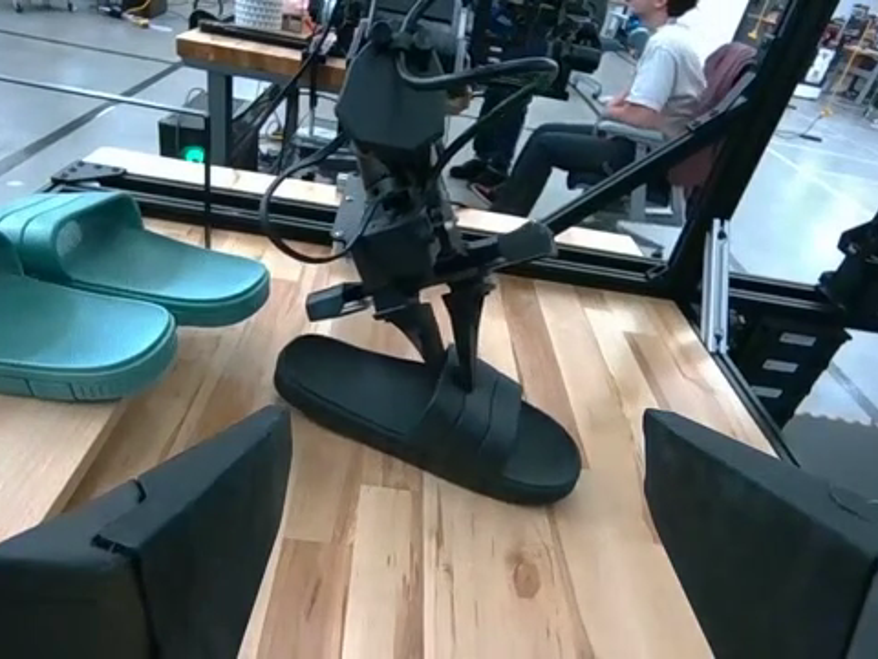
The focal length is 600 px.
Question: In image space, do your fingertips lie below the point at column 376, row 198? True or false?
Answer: True

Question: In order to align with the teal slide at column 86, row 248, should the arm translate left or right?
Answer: left

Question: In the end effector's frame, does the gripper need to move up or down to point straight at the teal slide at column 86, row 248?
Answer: Down

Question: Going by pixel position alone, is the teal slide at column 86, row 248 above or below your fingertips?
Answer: Above

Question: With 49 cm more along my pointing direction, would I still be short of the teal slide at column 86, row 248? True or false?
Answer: False

